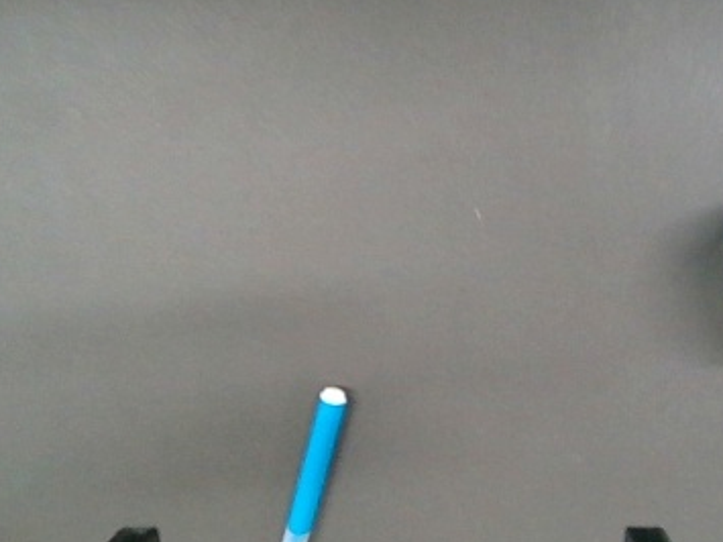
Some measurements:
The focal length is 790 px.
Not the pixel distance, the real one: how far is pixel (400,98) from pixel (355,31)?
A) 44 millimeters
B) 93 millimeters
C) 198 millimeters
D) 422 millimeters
A

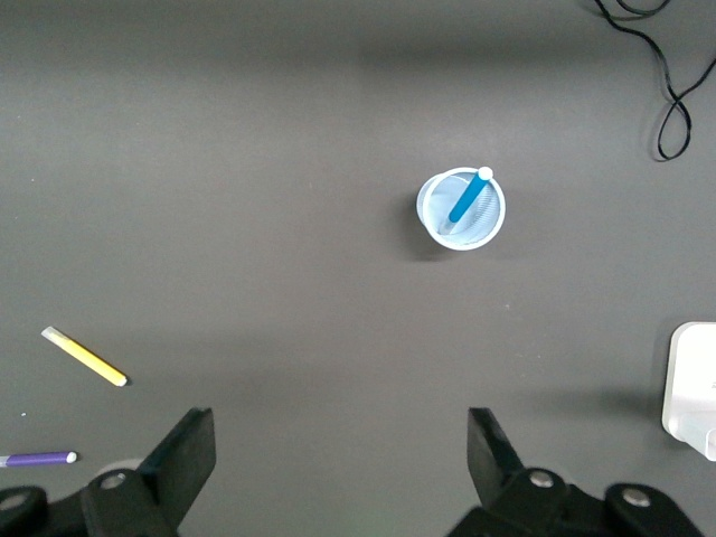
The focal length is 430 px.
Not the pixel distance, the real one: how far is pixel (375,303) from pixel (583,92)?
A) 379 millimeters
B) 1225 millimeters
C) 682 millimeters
A

